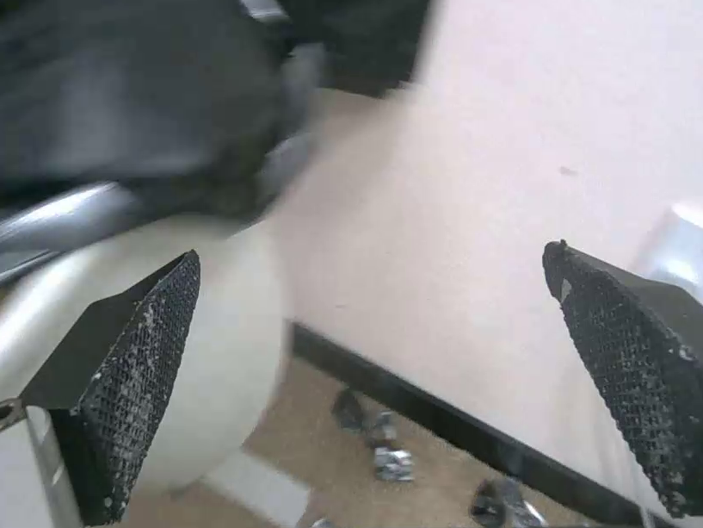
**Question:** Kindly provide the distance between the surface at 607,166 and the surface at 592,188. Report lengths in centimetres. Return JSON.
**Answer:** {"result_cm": 2.2}

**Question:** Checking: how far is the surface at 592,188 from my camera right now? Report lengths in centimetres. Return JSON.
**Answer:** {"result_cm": 45.5}

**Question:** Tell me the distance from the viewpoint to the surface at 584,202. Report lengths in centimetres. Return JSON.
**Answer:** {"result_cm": 46.4}

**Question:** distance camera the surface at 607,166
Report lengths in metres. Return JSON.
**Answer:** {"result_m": 0.441}

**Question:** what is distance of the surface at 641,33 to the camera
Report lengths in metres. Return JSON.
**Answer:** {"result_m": 0.385}

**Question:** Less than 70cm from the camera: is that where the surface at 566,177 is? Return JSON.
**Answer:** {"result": true}

